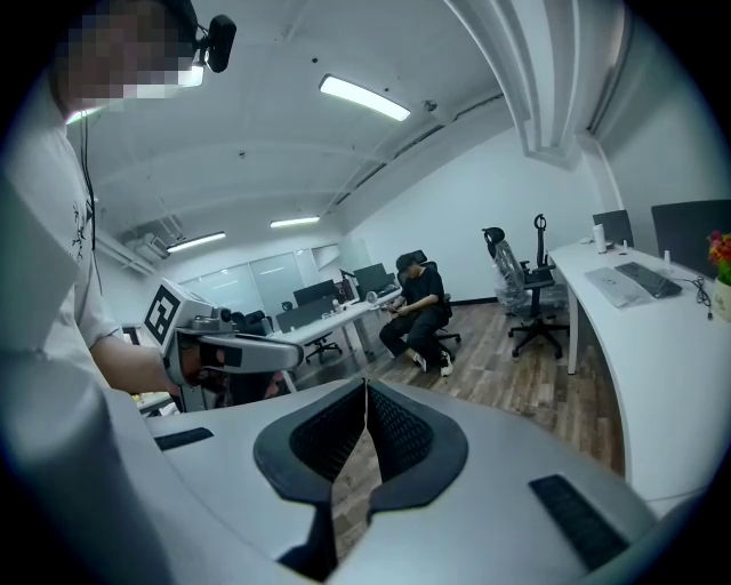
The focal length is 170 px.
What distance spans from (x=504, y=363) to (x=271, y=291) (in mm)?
4449

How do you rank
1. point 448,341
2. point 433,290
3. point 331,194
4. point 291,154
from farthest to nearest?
point 331,194
point 291,154
point 448,341
point 433,290

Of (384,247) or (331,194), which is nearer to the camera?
(384,247)

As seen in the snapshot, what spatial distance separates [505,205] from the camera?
1932mm

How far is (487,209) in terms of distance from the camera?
2.158 m

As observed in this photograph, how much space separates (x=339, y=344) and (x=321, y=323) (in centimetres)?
153.9

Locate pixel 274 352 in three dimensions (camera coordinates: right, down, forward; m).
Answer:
(-0.093, 0.057, 0.160)

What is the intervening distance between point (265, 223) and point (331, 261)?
6.862 feet

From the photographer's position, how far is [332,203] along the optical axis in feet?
16.158

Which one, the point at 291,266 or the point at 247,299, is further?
the point at 291,266

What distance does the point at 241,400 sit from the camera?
171mm

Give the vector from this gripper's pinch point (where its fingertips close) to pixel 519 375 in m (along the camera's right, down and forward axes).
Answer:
(1.189, 0.554, 0.905)

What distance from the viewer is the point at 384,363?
2.058 metres

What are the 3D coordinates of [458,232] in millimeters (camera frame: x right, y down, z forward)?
(1567, -1091, 2639)

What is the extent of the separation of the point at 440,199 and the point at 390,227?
51.64 inches

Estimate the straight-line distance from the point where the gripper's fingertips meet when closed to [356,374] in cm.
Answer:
210.7

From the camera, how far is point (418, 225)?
318.2 centimetres

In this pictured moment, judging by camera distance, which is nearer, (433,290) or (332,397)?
(332,397)

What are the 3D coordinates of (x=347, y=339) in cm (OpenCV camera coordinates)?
(-31.9, 75.0, 295.1)

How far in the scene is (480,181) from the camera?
207.6 cm

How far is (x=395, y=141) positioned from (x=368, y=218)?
6.160 feet

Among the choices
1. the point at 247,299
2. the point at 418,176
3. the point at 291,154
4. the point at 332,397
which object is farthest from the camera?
the point at 247,299

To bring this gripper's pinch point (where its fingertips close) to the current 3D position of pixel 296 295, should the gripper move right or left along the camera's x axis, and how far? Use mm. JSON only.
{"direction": "left", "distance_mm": 893}

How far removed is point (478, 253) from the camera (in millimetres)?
2500

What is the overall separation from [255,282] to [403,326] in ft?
11.927

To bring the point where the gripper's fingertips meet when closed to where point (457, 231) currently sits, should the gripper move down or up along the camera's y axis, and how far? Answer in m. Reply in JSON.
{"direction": "up", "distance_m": 1.168}

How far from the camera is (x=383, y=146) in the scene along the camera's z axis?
280.4cm
